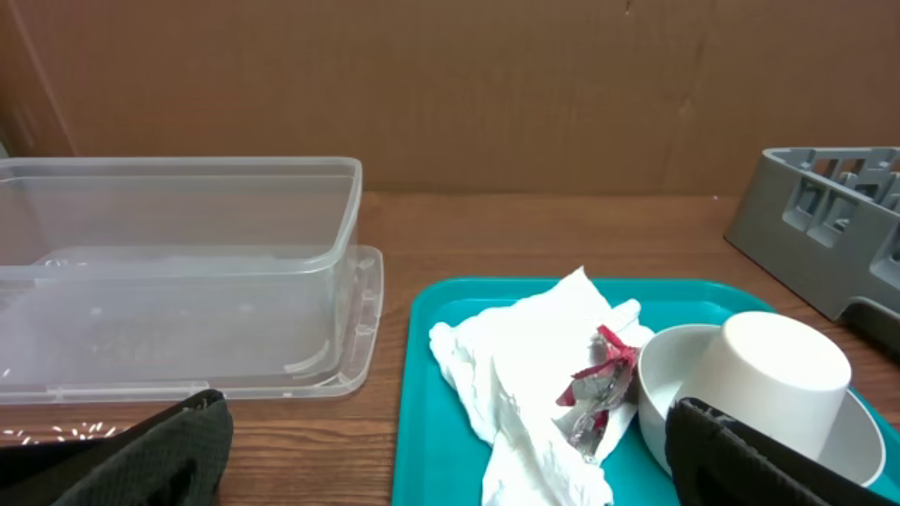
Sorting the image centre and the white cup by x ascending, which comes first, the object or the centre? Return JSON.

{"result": "the centre"}

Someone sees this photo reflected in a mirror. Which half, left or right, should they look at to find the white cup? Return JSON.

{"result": "left"}

